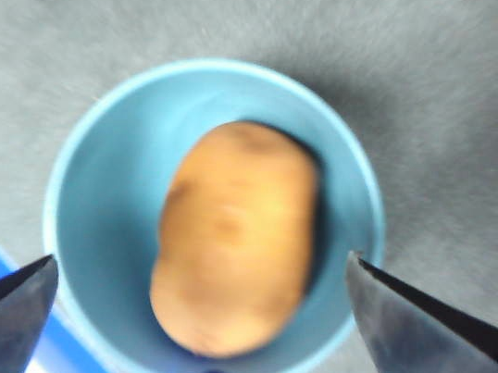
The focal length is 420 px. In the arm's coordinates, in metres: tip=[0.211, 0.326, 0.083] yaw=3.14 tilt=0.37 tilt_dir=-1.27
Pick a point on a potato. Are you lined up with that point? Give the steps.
Potato: pixel (234, 236)
Where the gripper would land: (225, 234)
Offset right in the image ≈ 0.007 m
Offset up in the image ≈ 0.008 m
Image right, in the arm's axes = (cos(yaw), sin(yaw)) = (cos(3.14), sin(3.14)) = (-1.000, 0.002)
Image up, in the arm's axes = (-sin(yaw), cos(yaw)) = (-0.002, -1.000)
Move = offset right · image right + offset up · image up = 0.007 · (-1.000, 0.002) + 0.008 · (-0.002, -1.000) = (-0.007, -0.008) m
Goal = tip + move = (0.211, 0.326) + (-0.007, -0.008) = (0.204, 0.318) m
Length of the move = √((-0.007)² + (-0.008)²) = 0.011 m
Lined up (within 0.02 m)? 0.011 < 0.02, so yes
